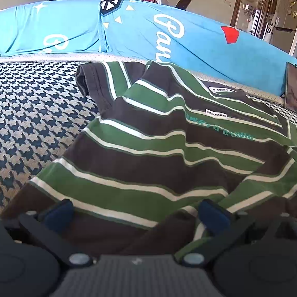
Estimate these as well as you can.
The blue printed sofa backrest near (132, 33) — depth (centimetres)?
It's 42.3 cm away.
Tell me how far it is between the blue printed sofa backrest near (132, 33) and point (192, 169). (Unit: centimetres)
approx 38.9 cm
Is point (119, 87) further away from the camera than point (125, 236)? Write 1 for yes and 0 for no.
1
How far from the camera would you say point (210, 133) is (centimetres)?
Approximately 26.5 cm.
Which is nearer in depth, point (154, 22) or point (90, 157)?
Point (90, 157), it seems.
camera to point (192, 169) distance pls
(Unit: centimetres)
It's about 20.0 cm away.
What's the as-the-crow-flies distance from point (90, 157) to point (119, 87) (centimetres)?
It comes to 13.8 cm.
What's the distance from my viewpoint to point (250, 235) (centimetres)?
Maybe 7.9 cm.
